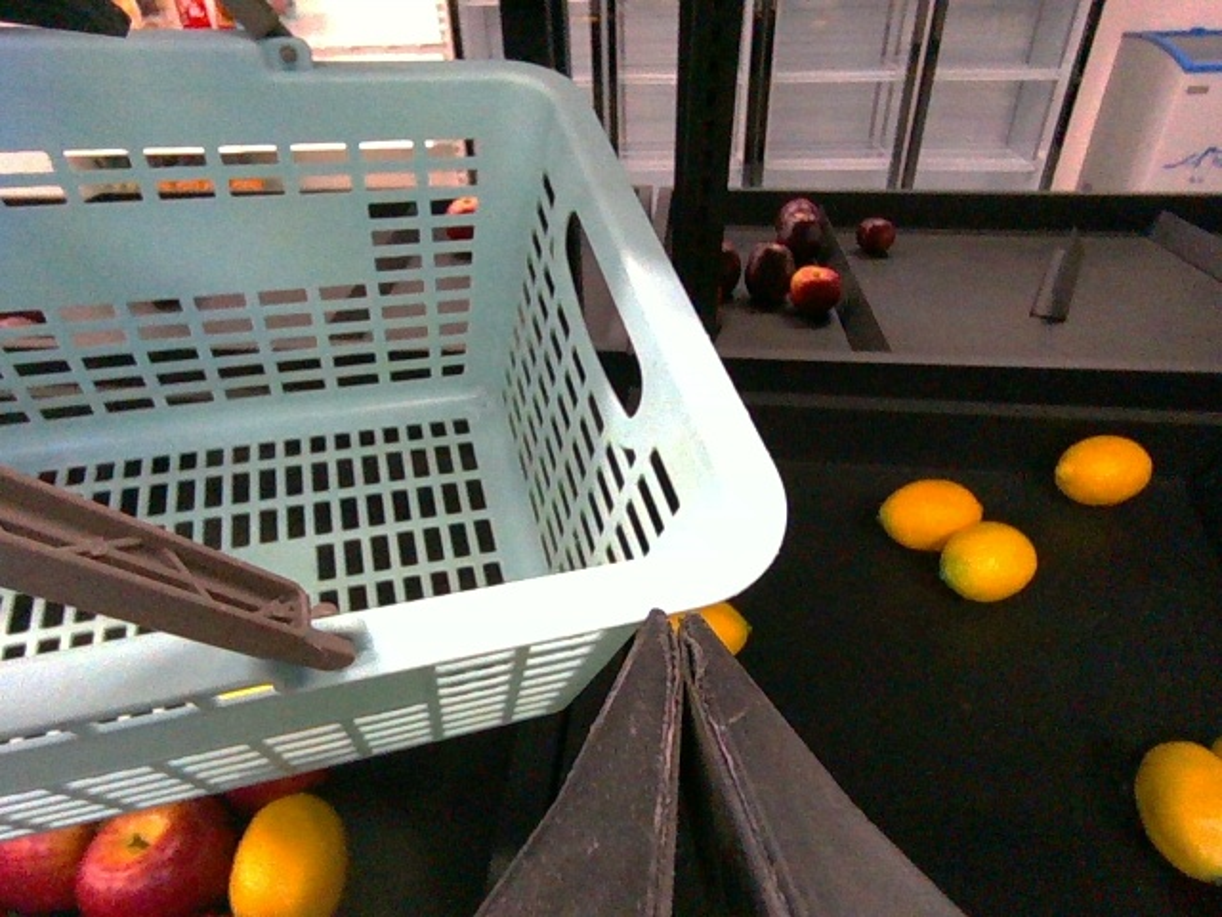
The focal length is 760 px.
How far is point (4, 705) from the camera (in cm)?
14.6
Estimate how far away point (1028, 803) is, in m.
0.50
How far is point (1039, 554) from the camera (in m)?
0.70
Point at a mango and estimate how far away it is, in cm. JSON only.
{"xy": [1182, 809], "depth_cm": 45.8}
